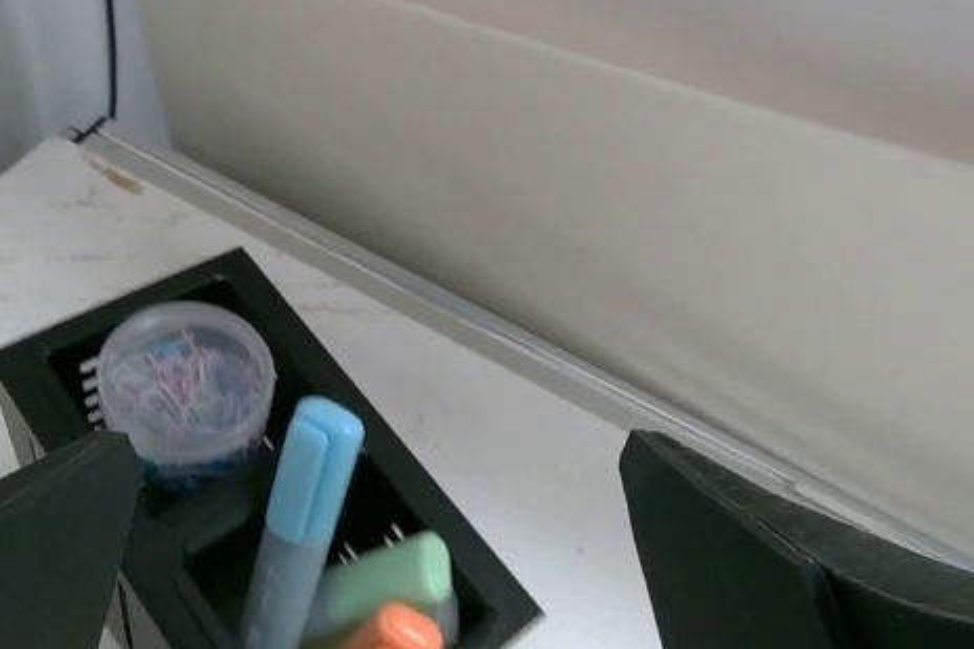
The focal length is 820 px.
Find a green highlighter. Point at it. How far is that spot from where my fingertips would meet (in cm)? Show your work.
Where the fingertips would meet: at (376, 448), depth ≈ 14.9 cm
Green highlighter: at (406, 572), depth ≈ 27.4 cm
Forward = object depth - fingertip depth = 27.4 - 14.9 = 12.5 cm
Right of the fingertips ≈ 0.5 cm
Down from the fingertips ≈ 5.5 cm
Total distance = √(forward² + right² + down²) = √(12.5² + 0.5² + 5.5²) = 13.7 cm
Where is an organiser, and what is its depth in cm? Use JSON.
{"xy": [196, 540], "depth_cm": 26.6}
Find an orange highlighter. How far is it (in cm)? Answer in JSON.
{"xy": [395, 645], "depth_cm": 25.9}
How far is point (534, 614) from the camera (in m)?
0.283
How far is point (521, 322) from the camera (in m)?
0.560
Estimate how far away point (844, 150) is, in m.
0.364
